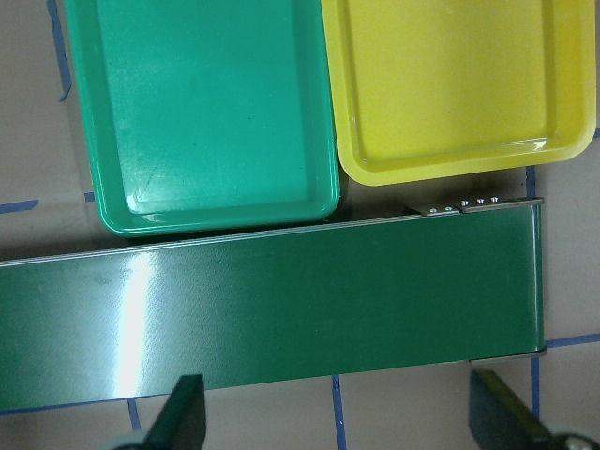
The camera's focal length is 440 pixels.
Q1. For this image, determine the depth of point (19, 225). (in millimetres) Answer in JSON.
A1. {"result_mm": 482}

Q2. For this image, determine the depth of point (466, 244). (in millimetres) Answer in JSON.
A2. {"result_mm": 420}

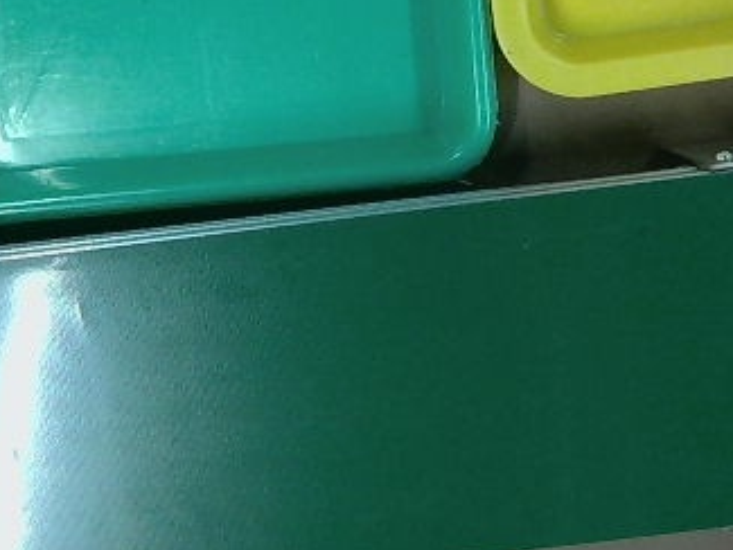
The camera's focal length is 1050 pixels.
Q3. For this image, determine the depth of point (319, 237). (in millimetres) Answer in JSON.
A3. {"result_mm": 413}

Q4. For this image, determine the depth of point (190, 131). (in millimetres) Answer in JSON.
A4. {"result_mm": 473}

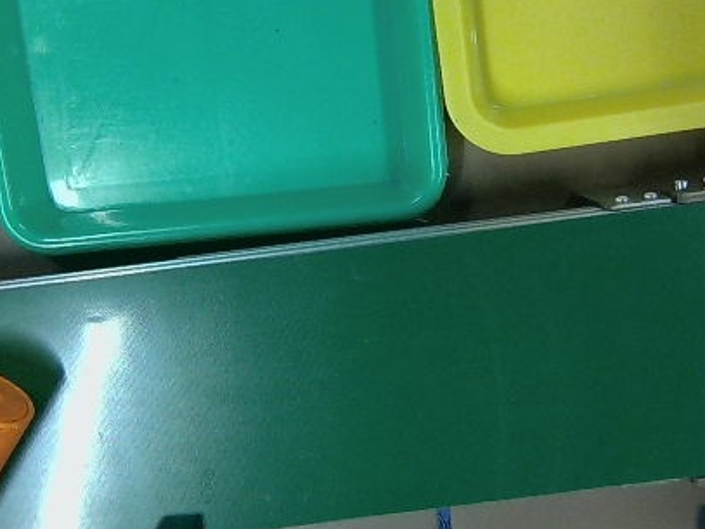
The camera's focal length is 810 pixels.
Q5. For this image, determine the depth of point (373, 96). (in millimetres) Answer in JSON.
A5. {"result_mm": 460}

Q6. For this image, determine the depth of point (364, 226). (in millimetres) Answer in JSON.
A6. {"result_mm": 459}

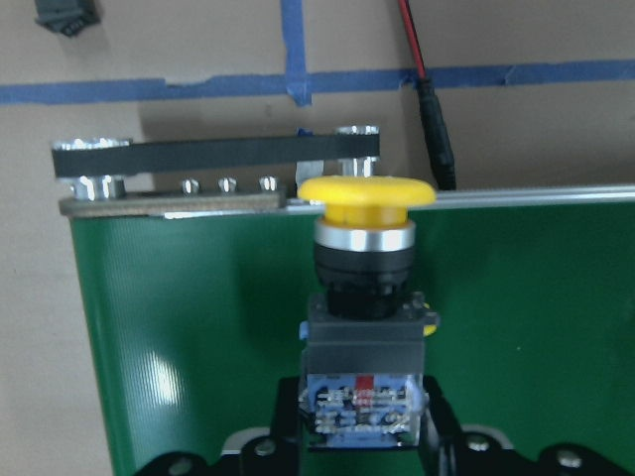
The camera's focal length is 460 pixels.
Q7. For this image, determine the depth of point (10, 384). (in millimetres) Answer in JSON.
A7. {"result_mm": 256}

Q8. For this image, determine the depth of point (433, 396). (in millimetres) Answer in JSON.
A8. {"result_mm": 144}

